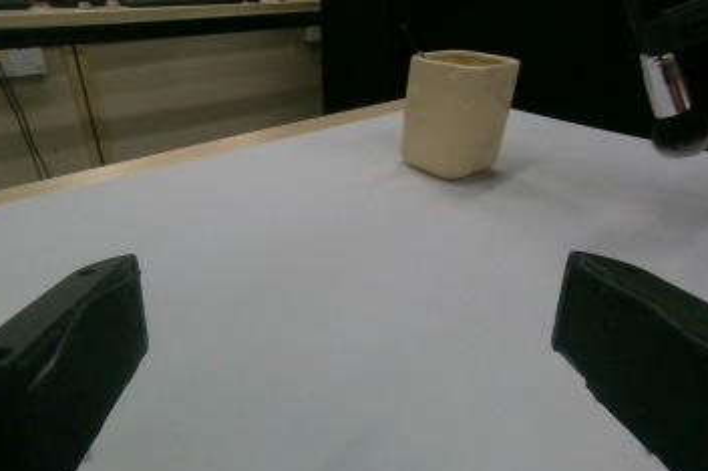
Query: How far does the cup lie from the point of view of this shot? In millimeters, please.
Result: It's roughly 381 mm from the lens.
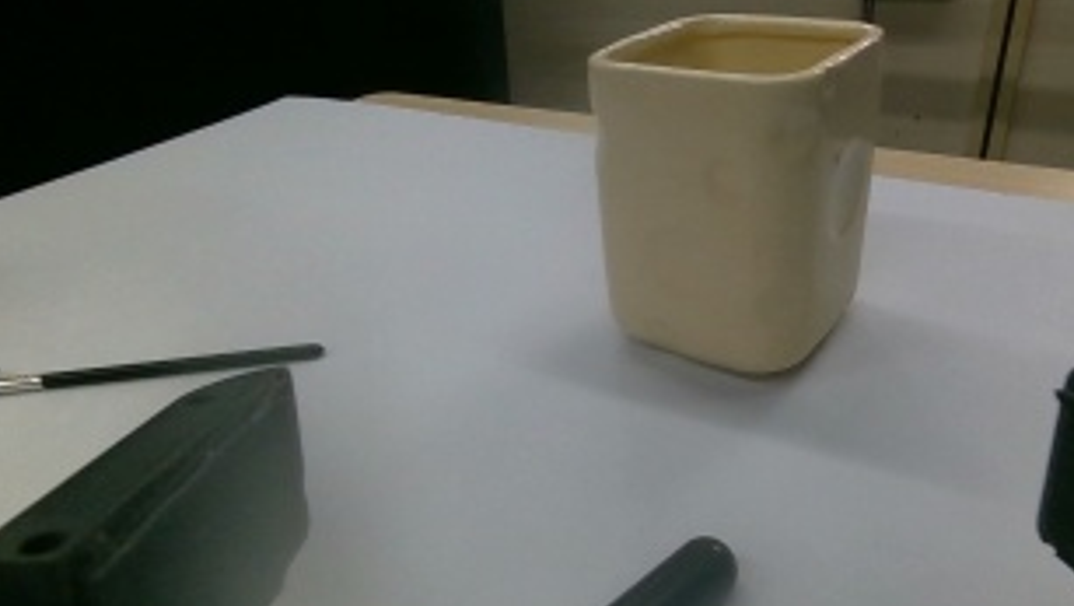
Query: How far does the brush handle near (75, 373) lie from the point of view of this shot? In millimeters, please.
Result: It's roughly 313 mm from the lens.
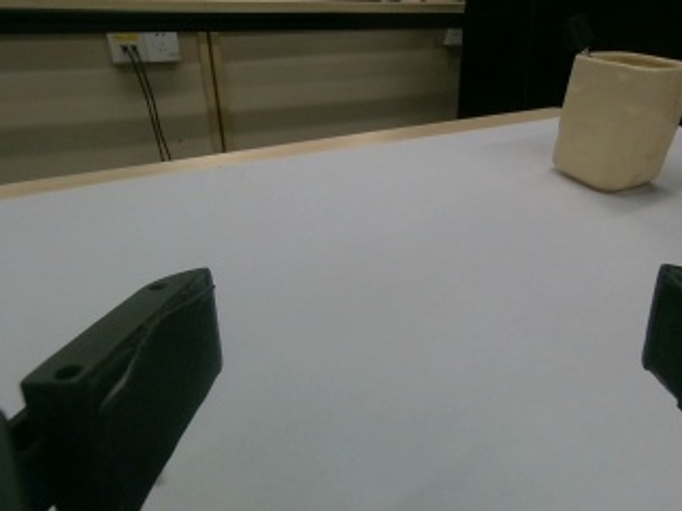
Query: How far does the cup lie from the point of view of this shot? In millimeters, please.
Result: It's roughly 372 mm from the lens.
